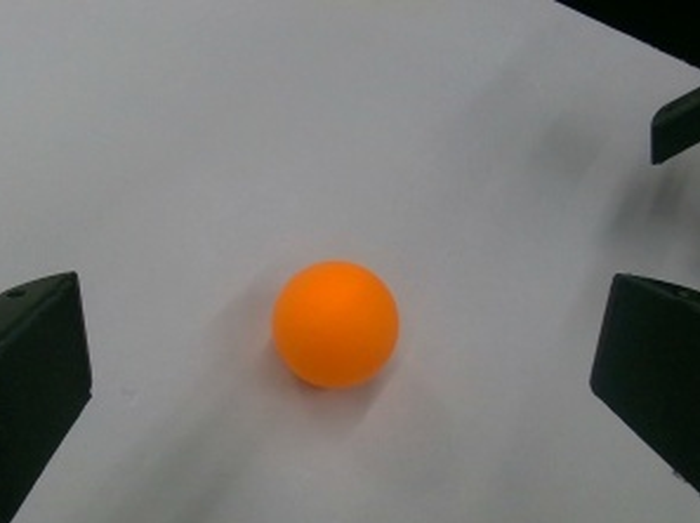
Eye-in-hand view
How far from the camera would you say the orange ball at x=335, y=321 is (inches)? ~6 inches
